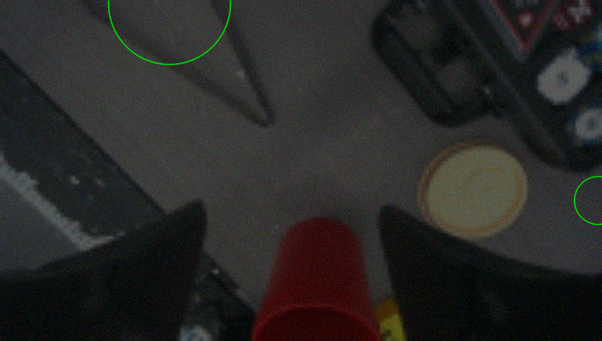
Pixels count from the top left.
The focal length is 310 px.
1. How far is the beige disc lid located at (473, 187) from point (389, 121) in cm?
~11.7 centimetres
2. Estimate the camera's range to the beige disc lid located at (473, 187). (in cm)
~33.3 centimetres
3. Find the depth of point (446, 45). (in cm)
~28.1 centimetres
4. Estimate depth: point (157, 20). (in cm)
~32.8 centimetres
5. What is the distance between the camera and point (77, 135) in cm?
~37.1 centimetres
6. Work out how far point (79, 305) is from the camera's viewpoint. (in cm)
~6.4 centimetres
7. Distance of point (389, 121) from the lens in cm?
~33.5 centimetres
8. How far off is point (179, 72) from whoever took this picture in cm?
~33.3 centimetres
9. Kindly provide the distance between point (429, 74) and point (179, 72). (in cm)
~25.9 centimetres
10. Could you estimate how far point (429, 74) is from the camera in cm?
~29.7 centimetres
